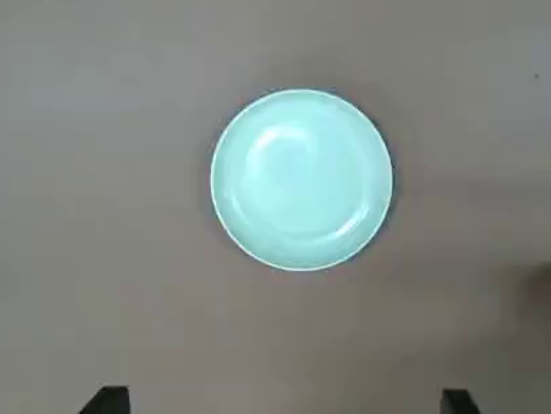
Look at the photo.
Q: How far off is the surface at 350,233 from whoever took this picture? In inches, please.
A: 23.4 inches
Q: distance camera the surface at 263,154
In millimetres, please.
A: 592 millimetres
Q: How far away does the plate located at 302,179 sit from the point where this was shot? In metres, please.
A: 0.595 metres
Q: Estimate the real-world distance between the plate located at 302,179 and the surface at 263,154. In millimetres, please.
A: 52 millimetres
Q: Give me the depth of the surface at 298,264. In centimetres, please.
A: 59.8 centimetres
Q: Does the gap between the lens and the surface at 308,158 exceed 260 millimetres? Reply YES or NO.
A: YES
